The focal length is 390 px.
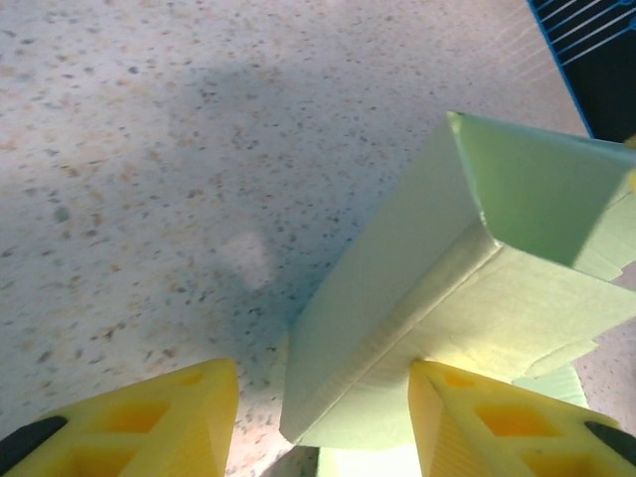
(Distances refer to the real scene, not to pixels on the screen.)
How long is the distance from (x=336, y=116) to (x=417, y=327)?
0.506ft

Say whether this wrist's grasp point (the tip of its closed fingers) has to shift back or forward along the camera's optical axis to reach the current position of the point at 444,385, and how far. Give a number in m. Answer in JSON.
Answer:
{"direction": "back", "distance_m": 0.017}

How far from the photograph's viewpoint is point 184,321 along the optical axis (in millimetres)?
132

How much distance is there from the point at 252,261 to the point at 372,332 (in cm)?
7.6

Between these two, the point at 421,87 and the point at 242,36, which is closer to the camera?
the point at 242,36

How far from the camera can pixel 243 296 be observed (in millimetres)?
148

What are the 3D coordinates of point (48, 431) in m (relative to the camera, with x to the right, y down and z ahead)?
(-0.042, 0.030, 0.060)

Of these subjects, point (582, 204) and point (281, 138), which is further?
point (281, 138)

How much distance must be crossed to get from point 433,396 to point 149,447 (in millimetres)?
51

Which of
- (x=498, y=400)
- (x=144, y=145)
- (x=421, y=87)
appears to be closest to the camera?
(x=498, y=400)

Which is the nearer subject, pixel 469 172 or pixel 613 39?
pixel 469 172

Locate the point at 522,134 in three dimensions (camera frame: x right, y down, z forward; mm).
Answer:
(43, -22, 80)

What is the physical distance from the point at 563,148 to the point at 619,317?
4.1 centimetres

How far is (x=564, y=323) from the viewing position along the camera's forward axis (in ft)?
0.28

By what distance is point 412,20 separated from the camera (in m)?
0.30

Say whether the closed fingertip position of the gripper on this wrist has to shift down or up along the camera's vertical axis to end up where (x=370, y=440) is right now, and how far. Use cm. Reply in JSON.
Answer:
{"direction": "down", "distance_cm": 3.5}

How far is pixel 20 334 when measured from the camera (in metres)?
0.10

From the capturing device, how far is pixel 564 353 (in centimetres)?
9.5

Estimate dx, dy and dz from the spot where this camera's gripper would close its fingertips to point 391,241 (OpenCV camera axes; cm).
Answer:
(1.7, -3.3, 0.5)

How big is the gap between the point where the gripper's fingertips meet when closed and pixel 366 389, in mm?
16

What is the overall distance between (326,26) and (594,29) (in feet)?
1.77

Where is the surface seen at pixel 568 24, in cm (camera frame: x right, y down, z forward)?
(37.3, -31.8, 56.9)

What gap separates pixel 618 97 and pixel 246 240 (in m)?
0.66

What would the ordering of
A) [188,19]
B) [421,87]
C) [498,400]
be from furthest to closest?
[421,87]
[188,19]
[498,400]

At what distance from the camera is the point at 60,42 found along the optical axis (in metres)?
0.13

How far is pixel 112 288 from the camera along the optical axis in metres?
0.12

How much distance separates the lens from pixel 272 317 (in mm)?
153
